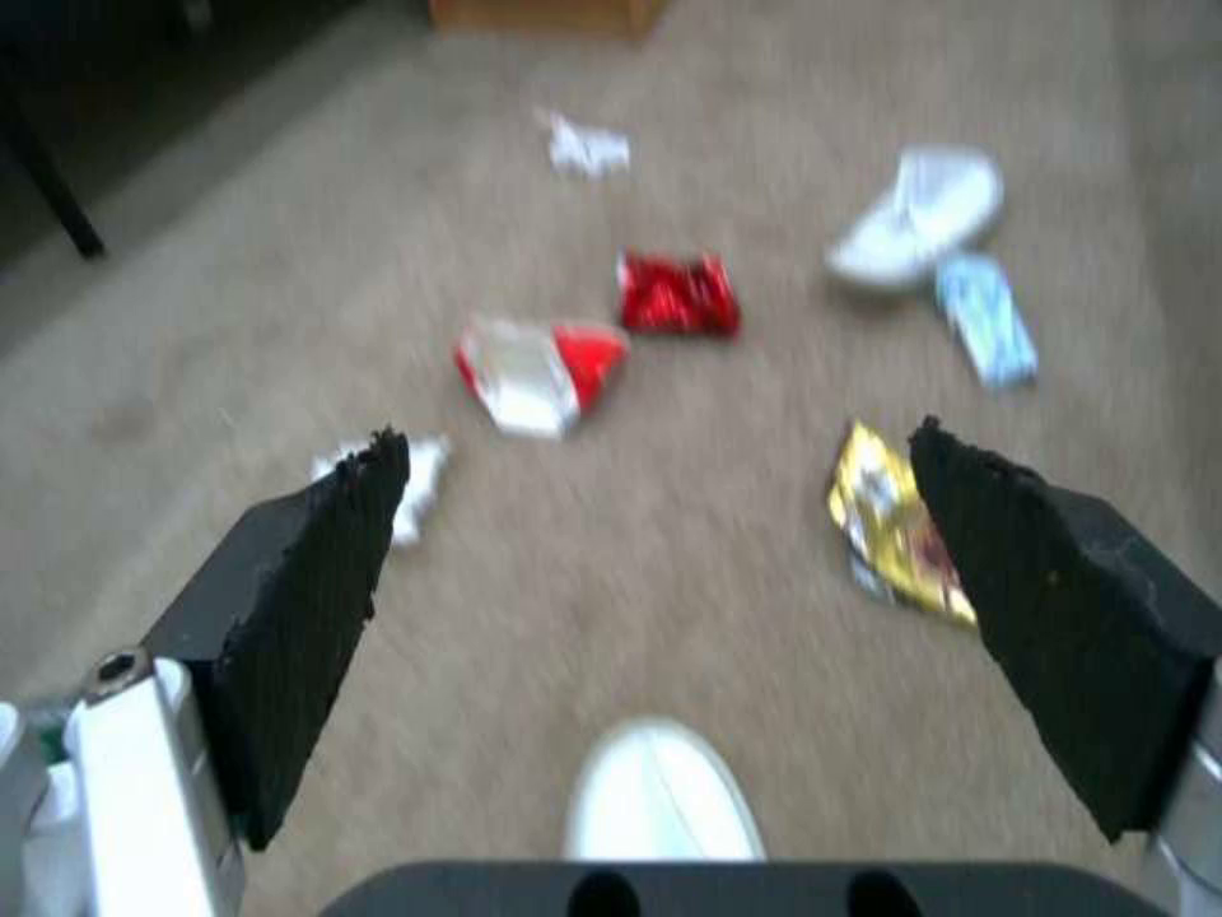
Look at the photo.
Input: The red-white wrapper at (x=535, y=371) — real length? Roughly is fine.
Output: 13 centimetres.
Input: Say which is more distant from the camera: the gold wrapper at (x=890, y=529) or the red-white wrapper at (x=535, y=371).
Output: The red-white wrapper.
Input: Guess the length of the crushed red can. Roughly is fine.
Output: 11 centimetres.
